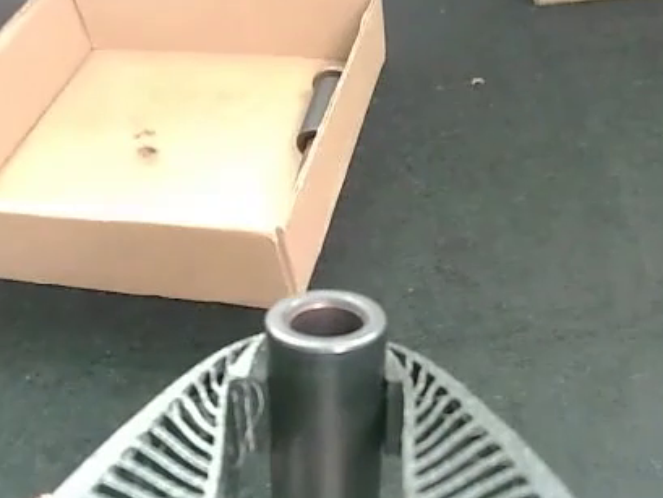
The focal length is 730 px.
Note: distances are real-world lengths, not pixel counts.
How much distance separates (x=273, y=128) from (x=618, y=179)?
146 millimetres

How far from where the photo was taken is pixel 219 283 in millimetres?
252

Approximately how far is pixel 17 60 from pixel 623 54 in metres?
0.274

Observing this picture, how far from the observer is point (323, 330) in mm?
127

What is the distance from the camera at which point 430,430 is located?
0.107m

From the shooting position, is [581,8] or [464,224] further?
[581,8]

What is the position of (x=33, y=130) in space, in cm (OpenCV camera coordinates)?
(-14.1, -5.6, 35.1)

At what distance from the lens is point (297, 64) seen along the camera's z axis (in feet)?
1.172

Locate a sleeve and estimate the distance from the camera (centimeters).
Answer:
(321, 446), 11.9 centimeters

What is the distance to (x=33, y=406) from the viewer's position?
0.252 metres

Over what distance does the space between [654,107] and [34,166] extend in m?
0.269

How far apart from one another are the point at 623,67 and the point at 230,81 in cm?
18.0

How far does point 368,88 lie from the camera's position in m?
0.328

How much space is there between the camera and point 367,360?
11.4 cm

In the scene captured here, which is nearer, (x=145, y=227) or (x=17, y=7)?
(x=145, y=227)

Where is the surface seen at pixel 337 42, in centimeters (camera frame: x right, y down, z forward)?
(0.3, -9.8, 34.8)

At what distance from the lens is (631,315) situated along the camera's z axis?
0.786ft

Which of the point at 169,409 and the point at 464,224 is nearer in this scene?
the point at 169,409
